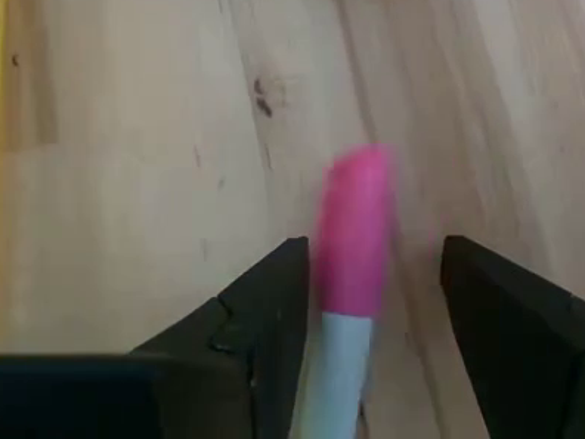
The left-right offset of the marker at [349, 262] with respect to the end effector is 0.7 cm to the left.
